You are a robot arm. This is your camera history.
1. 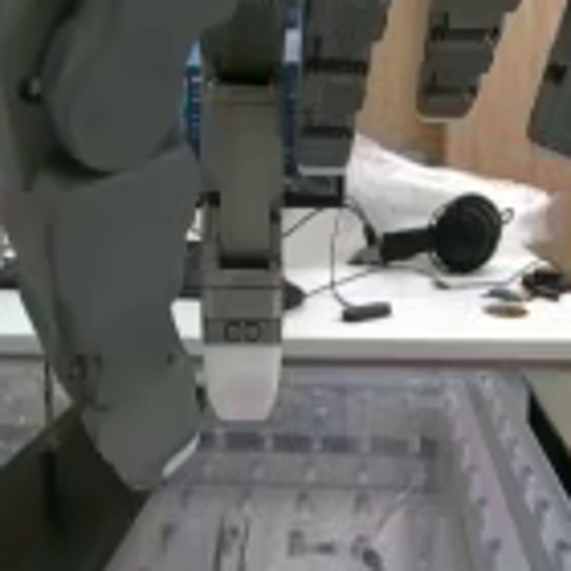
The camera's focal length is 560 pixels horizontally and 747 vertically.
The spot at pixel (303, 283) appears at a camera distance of 34.1 inches.
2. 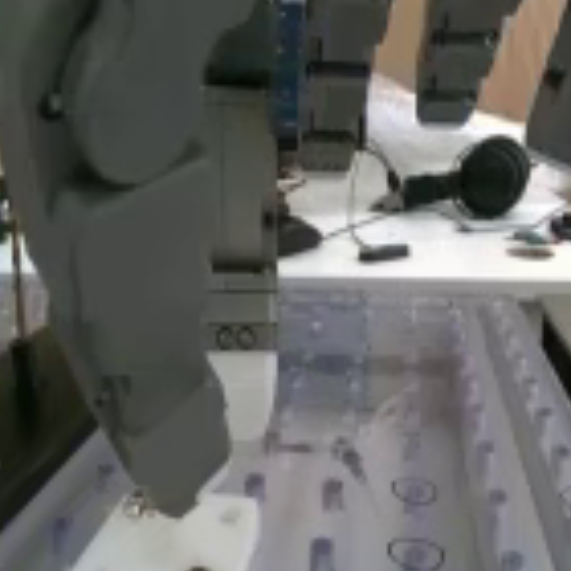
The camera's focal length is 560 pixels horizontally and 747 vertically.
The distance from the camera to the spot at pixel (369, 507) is 6.3 inches.
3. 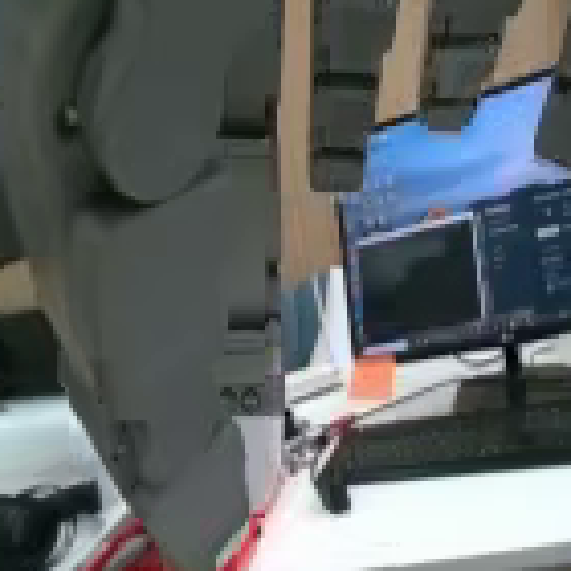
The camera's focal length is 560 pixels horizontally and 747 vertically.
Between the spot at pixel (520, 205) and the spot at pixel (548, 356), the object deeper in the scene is the spot at pixel (548, 356).
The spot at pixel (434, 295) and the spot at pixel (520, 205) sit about 6.9 inches from each other.
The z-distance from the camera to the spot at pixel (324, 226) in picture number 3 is 100.0 inches.
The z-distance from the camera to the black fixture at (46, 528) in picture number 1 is 8.3 inches.
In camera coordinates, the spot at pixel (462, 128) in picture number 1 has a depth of 91.7 inches.
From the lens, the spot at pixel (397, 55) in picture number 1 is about 97.6 inches away.
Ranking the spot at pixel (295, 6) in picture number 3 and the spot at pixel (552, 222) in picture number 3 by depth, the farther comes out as the spot at pixel (295, 6) in picture number 3.
